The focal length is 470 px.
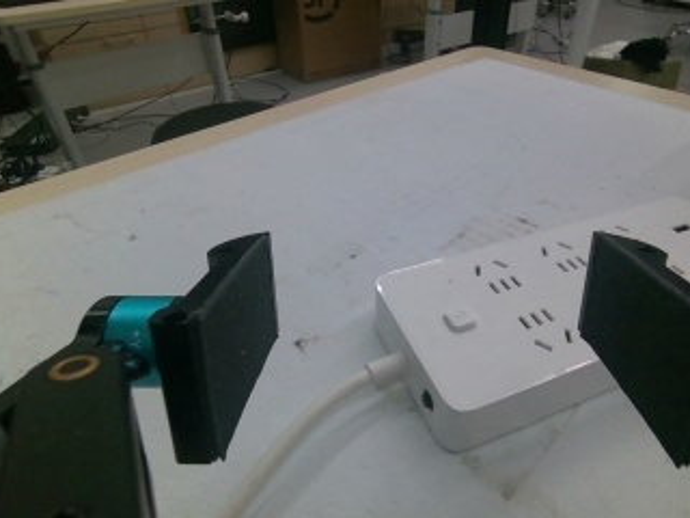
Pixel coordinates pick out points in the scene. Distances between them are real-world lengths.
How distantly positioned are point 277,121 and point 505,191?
24.3 cm

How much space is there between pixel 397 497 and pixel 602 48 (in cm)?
252.7

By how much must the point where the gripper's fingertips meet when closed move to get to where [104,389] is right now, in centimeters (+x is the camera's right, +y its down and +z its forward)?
(-5.0, 0.9, -5.0)

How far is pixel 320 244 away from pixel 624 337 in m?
0.233

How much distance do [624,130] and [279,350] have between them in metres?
0.398

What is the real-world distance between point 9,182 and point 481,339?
1.938m

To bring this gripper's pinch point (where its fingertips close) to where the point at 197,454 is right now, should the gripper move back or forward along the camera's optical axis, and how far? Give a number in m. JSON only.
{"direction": "back", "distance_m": 0.035}

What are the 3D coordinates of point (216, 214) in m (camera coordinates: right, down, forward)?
(-0.091, -0.032, 0.344)

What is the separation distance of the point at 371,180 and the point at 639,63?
2166 millimetres

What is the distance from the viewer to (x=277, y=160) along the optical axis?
0.405m

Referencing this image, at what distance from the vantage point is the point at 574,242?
249 mm

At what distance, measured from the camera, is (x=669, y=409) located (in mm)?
74

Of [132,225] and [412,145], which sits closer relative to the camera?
[132,225]

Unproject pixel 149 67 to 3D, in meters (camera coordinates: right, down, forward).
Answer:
(-0.675, -0.666, 1.692)

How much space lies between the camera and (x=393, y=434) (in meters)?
0.200

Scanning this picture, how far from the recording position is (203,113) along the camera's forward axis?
1.093m

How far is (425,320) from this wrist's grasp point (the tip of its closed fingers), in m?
0.101

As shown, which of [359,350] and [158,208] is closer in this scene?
[359,350]

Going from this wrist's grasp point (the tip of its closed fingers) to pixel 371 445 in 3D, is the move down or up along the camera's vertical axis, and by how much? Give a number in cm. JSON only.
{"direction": "down", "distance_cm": 7.1}

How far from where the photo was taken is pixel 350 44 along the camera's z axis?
2.601 m

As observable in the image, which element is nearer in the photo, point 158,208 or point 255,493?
point 255,493

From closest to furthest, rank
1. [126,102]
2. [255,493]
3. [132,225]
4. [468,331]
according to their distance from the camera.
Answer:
[255,493], [468,331], [132,225], [126,102]

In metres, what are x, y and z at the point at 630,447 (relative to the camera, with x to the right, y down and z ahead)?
(0.121, 0.080, 0.187)

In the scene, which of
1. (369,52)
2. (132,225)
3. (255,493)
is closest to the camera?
(255,493)

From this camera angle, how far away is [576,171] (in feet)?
1.220

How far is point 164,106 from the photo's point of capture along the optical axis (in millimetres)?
2314

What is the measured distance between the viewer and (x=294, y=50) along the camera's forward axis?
2534mm
